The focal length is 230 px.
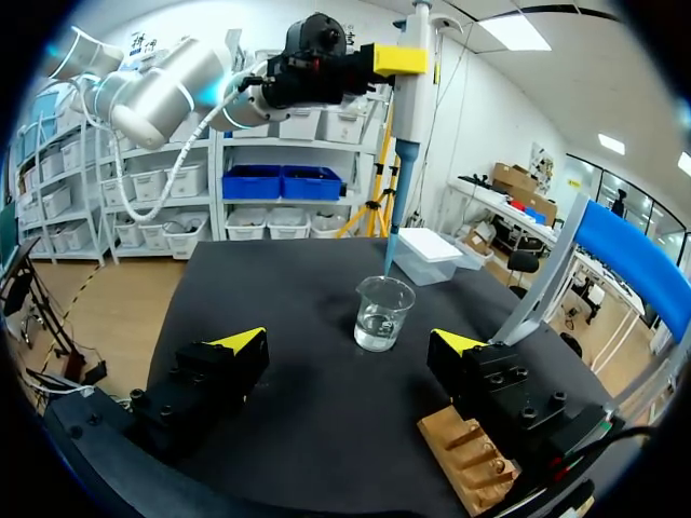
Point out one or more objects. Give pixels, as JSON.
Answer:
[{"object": "beaker", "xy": [383, 313]}]

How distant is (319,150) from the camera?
6.420 ft

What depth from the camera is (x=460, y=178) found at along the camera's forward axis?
2.081 metres

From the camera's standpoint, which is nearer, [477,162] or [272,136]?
[272,136]

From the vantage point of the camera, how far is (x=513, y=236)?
2.541 metres

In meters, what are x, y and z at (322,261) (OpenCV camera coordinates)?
(-0.056, 0.019, 0.452)

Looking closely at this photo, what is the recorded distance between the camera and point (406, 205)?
2.538m

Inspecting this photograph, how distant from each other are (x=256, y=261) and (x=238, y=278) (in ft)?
0.208

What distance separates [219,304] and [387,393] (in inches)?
10.43

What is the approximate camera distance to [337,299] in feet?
1.185

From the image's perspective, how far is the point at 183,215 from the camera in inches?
58.91

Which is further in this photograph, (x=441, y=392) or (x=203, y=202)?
(x=203, y=202)

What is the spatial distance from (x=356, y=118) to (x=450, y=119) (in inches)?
60.47

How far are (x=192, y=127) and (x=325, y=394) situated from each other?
1716mm

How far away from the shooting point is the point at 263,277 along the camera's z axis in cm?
37.8

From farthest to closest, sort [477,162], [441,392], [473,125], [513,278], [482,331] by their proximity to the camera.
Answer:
[477,162]
[473,125]
[513,278]
[482,331]
[441,392]

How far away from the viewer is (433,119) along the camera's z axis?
2092 mm

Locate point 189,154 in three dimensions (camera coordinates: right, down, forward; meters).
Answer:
(-1.390, -0.840, 1.476)
